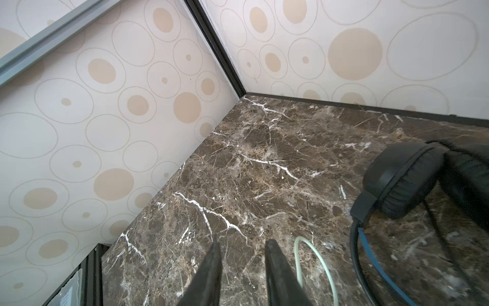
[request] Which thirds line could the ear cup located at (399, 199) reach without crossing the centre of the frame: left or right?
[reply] Right
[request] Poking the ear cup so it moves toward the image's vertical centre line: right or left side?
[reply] Right
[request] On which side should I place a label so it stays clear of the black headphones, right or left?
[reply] Left
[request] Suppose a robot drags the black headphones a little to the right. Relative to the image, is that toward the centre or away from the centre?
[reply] Away from the centre
